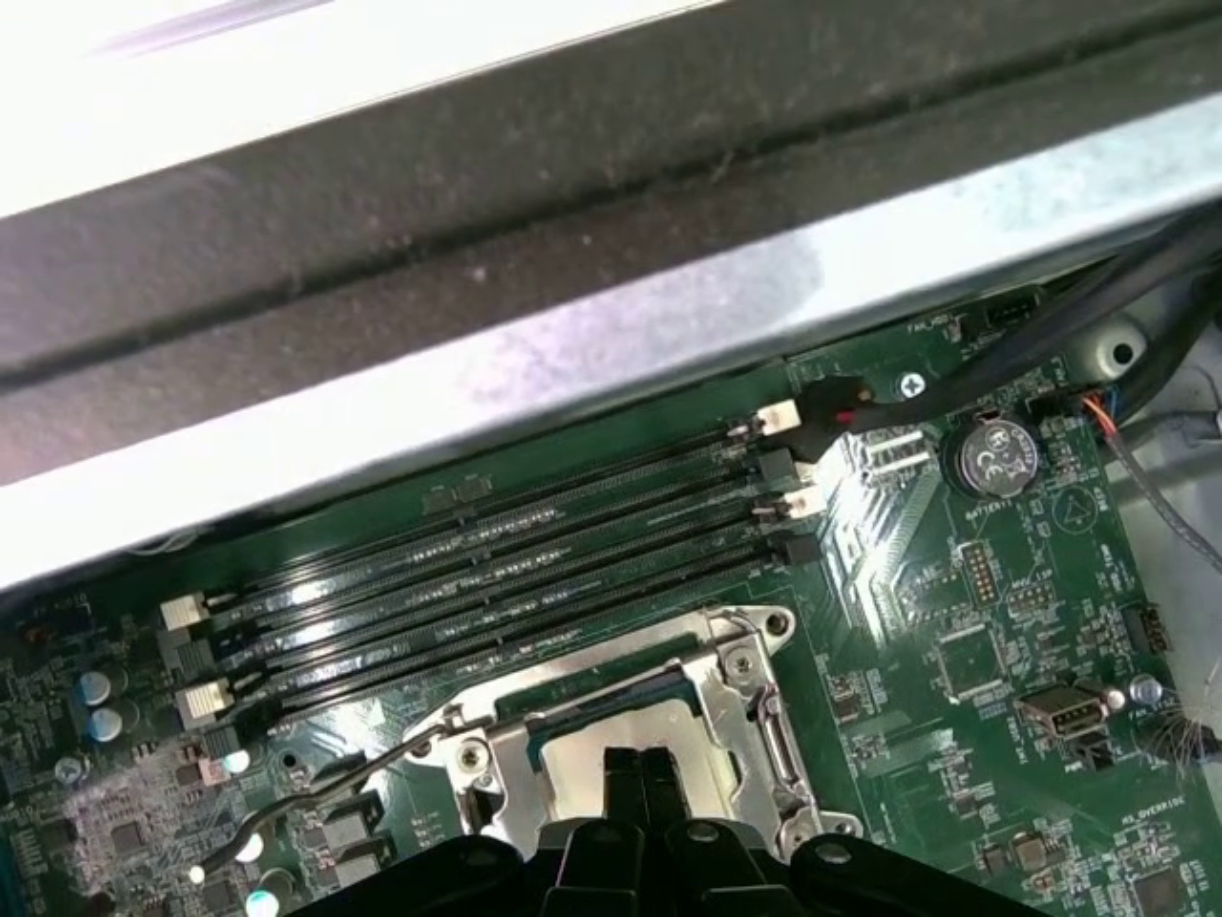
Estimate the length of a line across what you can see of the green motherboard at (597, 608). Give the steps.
Real size ≈ 28.5 cm
Edge pixels: (18, 608), (1154, 608)
Size in the image = 1154 - 18 = 1136 px
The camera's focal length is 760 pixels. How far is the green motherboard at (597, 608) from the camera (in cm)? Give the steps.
Distance from the camera = focal length * real size / size in the image = 760 * 28.5 / 1136 = 19.1 cm
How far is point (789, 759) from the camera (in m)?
0.185
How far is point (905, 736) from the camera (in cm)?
19.3
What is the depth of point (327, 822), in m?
0.179
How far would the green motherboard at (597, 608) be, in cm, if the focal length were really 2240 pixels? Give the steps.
Distance from the camera = focal length * real size / size in the image = 2240 * 28.5 / 1136 = 56.2 cm
